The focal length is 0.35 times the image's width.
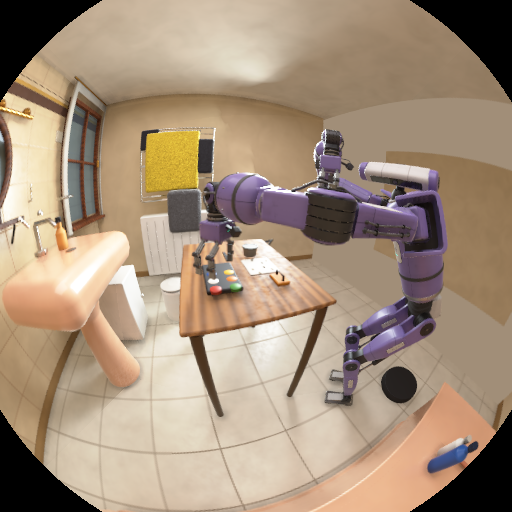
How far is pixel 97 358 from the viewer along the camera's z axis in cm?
69.4

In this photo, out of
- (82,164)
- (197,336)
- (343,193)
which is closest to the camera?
(343,193)

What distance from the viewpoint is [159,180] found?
1663 mm

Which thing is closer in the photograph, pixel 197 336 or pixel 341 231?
pixel 341 231

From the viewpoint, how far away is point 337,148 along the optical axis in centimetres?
54.0

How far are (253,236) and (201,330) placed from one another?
229.5 cm

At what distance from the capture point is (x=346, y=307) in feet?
6.181

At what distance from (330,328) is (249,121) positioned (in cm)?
275.8

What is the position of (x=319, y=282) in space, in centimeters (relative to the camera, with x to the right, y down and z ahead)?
(90.5, 37.8, 243.9)

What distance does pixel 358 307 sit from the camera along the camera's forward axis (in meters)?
1.870

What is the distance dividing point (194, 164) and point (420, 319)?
7.420 ft

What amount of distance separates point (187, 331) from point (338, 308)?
1865 millimetres

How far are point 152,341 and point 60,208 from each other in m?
1.613

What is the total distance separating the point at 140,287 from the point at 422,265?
8.920ft

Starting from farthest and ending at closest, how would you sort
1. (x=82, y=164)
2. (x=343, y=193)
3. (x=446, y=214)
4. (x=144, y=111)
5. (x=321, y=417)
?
(x=446, y=214) > (x=144, y=111) > (x=82, y=164) > (x=321, y=417) > (x=343, y=193)

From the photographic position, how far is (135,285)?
1344 millimetres

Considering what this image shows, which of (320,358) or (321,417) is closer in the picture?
(321,417)

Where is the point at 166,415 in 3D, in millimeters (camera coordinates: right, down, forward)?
(-565, 1007, 714)

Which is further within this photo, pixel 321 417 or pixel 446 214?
pixel 446 214

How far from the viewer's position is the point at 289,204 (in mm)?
302

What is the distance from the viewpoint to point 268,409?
0.853 meters

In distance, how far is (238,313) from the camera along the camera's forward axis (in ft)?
1.826

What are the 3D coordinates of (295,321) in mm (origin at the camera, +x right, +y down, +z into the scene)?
(396, 656, 1692)
